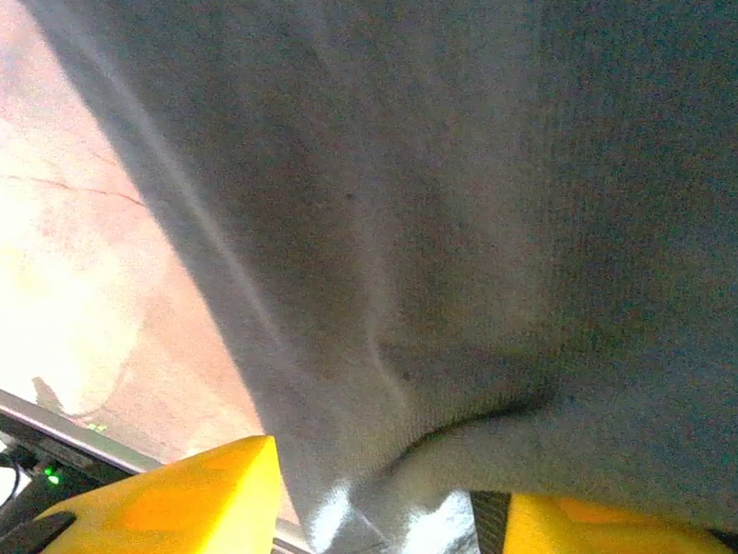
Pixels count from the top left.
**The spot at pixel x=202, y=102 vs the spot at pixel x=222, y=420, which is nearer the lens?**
The spot at pixel x=202, y=102

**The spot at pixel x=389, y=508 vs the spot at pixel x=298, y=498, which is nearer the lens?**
The spot at pixel x=389, y=508

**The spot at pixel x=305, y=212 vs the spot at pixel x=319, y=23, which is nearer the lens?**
The spot at pixel x=319, y=23

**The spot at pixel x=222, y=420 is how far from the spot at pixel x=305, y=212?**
Approx. 102 millimetres

